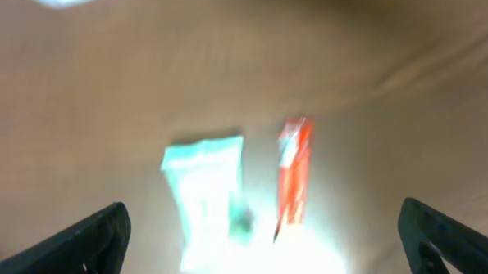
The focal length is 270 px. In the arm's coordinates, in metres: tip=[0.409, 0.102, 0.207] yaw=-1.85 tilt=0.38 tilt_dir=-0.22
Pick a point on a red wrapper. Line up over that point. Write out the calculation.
Red wrapper: at (296, 135)
Going straight down, the gripper lands at: (264, 148)
Gap right in the picture ~ 0.036 m
Gap up in the picture ~ 0.016 m
Picture right, in the arm's axes = (cos(yaw), sin(yaw)) = (cos(-1.85), sin(-1.85)) = (-0.276, -0.961)
Picture up, in the arm's axes = (-sin(yaw), cos(yaw)) = (0.961, -0.276)
Move = gap right * picture right + gap up * picture up = 0.036 * (-0.276, -0.961) + 0.016 * (0.961, -0.276) = (0.005, -0.039) m
New position = tip + move = (0.409, 0.102) + (0.005, -0.039) = (0.414, 0.063) m
Distance to move = sqrt(0.005**2 + (-0.039)**2) = 0.039 m
Lined up already (within 0.02 m)? 0.039 >= 0.02, so no
